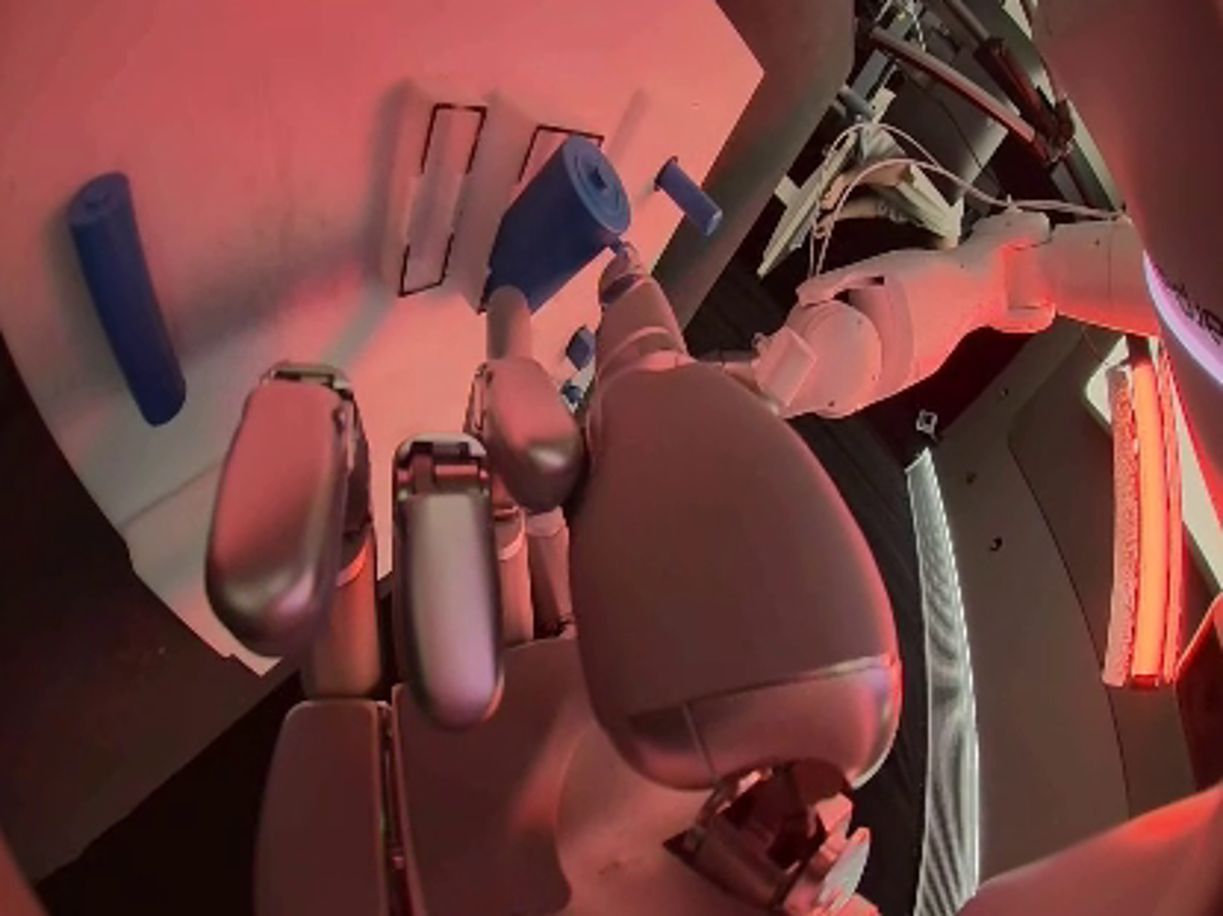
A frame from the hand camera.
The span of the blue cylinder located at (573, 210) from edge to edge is 3 centimeters.
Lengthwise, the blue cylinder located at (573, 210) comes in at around 6 centimeters.
